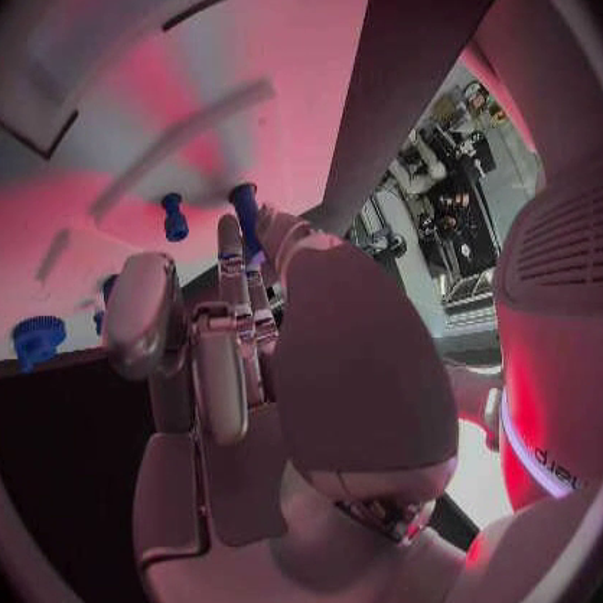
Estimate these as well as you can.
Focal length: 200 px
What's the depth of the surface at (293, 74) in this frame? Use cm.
6.8 centimetres
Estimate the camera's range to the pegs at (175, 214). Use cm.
8.7 centimetres
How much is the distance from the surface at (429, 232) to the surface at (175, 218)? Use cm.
307.0 centimetres
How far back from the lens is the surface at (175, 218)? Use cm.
8.6 centimetres
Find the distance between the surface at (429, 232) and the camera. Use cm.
237.1 centimetres
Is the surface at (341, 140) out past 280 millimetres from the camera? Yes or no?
No
